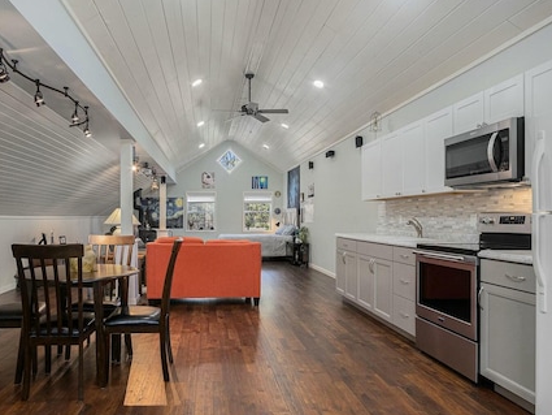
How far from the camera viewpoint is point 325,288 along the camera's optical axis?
21.1 ft

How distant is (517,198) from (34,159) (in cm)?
495

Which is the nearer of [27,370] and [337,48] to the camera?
[27,370]

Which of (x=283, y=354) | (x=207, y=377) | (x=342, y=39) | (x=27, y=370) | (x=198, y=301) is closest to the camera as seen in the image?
(x=27, y=370)

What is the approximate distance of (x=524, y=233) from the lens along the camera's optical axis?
2710 millimetres

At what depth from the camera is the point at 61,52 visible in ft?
8.17

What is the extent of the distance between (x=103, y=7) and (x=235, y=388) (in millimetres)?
2835

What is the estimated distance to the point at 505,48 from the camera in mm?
3527

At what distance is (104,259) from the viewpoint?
3909 millimetres

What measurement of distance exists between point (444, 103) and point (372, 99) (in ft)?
3.84

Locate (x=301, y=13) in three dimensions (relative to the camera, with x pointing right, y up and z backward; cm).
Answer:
(24, 198, -420)

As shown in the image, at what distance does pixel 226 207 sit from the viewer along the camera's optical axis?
11.8 m

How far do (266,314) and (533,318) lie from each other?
9.01ft

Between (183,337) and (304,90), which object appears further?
(304,90)

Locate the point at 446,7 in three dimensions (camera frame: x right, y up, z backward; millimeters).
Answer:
(1310, 1572, -3390)

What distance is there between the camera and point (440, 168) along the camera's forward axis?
12.5 ft

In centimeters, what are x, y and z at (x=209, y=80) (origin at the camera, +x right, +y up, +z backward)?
(-97, 181, -559)

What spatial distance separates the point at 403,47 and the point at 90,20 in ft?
9.53

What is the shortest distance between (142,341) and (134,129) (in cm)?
270

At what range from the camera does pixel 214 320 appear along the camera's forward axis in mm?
4227

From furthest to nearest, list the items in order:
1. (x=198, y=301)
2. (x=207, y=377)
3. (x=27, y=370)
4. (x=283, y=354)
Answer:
(x=198, y=301), (x=283, y=354), (x=207, y=377), (x=27, y=370)

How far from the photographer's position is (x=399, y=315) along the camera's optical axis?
3792mm

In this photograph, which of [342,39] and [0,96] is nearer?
[0,96]
